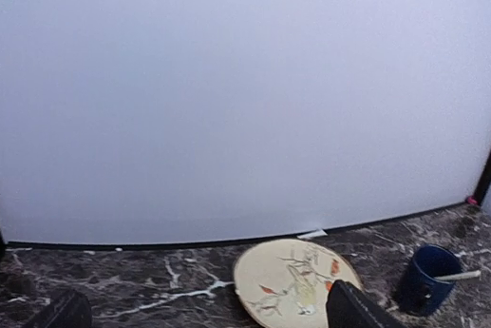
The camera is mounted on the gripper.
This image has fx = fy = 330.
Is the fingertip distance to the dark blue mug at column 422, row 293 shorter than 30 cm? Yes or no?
no
